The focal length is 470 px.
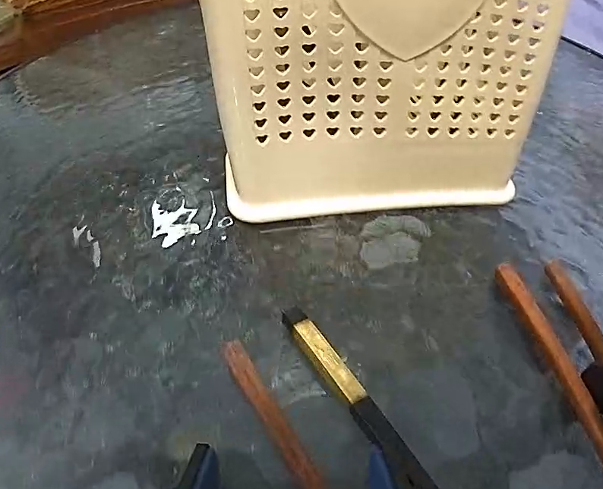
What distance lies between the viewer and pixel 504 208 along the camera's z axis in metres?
0.206

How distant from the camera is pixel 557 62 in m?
0.382

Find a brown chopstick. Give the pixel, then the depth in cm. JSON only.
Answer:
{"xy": [274, 421], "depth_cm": 13.2}

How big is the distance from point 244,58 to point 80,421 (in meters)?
0.131

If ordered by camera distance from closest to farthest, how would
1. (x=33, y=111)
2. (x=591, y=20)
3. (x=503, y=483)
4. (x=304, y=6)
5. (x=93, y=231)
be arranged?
(x=503, y=483) < (x=304, y=6) < (x=93, y=231) < (x=33, y=111) < (x=591, y=20)

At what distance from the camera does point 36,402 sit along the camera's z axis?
0.447 ft

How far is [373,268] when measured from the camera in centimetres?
17.7

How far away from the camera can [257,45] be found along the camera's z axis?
144 millimetres

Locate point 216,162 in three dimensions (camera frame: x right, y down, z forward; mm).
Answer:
(-43, -43, 235)

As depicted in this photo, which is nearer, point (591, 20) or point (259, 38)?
point (259, 38)

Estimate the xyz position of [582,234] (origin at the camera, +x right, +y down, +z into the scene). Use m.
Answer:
(0.134, -0.010, 0.195)

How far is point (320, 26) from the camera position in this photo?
14.1 cm

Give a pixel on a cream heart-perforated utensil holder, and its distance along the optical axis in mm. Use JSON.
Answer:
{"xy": [373, 50], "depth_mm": 150}

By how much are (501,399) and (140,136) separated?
234 mm

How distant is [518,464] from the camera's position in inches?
4.65

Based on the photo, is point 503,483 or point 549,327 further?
point 549,327

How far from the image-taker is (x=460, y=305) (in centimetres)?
16.3

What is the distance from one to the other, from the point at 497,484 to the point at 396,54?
0.142 meters

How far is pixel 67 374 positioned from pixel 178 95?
0.216 meters
